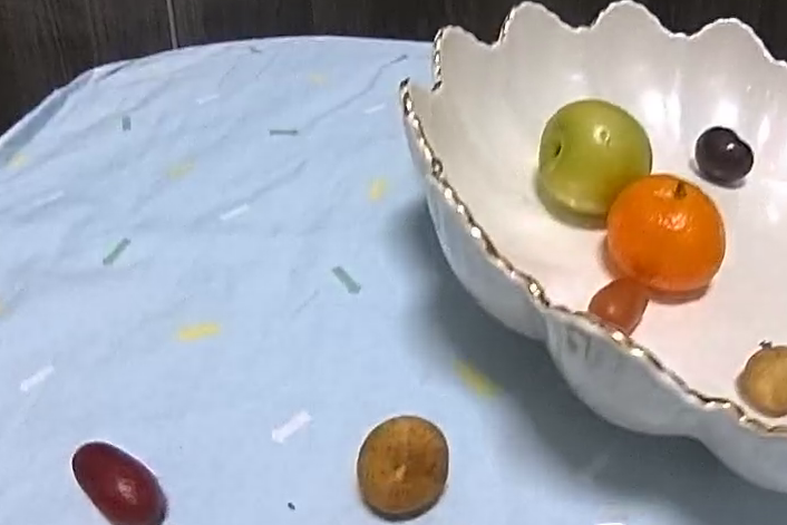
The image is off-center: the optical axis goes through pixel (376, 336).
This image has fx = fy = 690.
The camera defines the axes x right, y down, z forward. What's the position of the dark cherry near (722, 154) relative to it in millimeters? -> 161, -98, 295
